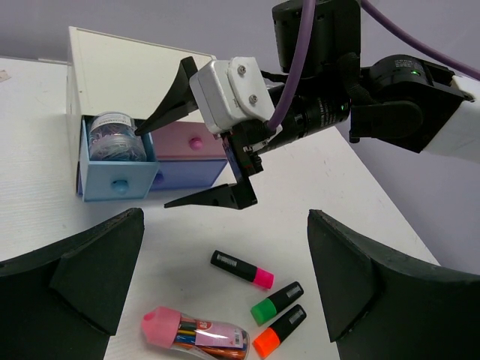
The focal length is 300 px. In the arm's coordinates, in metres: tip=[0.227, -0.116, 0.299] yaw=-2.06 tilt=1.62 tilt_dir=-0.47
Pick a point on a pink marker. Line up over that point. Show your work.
Pink marker: at (230, 264)
Going straight down, the gripper lands at: (122, 346)
Offset right in the picture ≈ 0.130 m
Offset up in the picture ≈ 0.126 m
Picture right, in the arm's axes = (cos(yaw), sin(yaw)) = (cos(-2.06), sin(-2.06)) = (-0.470, -0.883)
Picture up, in the arm's axes = (-sin(yaw), cos(yaw)) = (0.883, -0.470)
Move = offset right × picture right + offset up × picture up = 0.130 × (-0.470, -0.883) + 0.126 × (0.883, -0.470) = (0.050, -0.174) m
Target = tip + move = (0.227, -0.116) + (0.050, -0.174) = (0.277, -0.290) m
Length of the move = √(0.050² + (-0.174)²) = 0.181 m
Lined up to begin with (within 0.02 m)? 0.181 ≥ 0.02, so no
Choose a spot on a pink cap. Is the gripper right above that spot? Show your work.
Pink cap: at (160, 322)
Going straight down, the gripper lands at: (122, 346)
Offset right in the picture ≈ 0.032 m
Offset up in the picture ≈ 0.021 m
Picture right, in the arm's axes = (cos(yaw), sin(yaw)) = (cos(-2.06), sin(-2.06)) = (-0.470, -0.883)
Picture up, in the arm's axes = (-sin(yaw), cos(yaw)) = (0.883, -0.470)
Move = offset right × picture right + offset up × picture up = 0.032 × (-0.470, -0.883) + 0.021 × (0.883, -0.470) = (0.004, -0.038) m
Target = tip + move = (0.227, -0.116) + (0.004, -0.038) = (0.231, -0.154) m
Length of the move = √(0.004² + (-0.038)²) = 0.038 m
Lined up (within 0.02 m)? 0.038 ≥ 0.02, so no
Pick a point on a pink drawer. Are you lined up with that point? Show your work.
Pink drawer: at (181, 140)
Going straight down, the gripper lands at: (122, 346)
Offset right in the picture ≈ -0.001 m
Offset up in the picture ≈ 0.236 m
Picture right, in the arm's axes = (cos(yaw), sin(yaw)) = (cos(-2.06), sin(-2.06)) = (-0.470, -0.883)
Picture up, in the arm's axes = (-sin(yaw), cos(yaw)) = (0.883, -0.470)
Move = offset right × picture right + offset up × picture up = -0.001 × (-0.470, -0.883) + 0.236 × (0.883, -0.470) = (0.209, -0.110) m
Target = tip + move = (0.227, -0.116) + (0.209, -0.110) = (0.436, -0.226) m
Length of the move = √(0.209² + (-0.110)²) = 0.236 m
Lined up (within 0.02 m)? 0.236 ≥ 0.02, so no
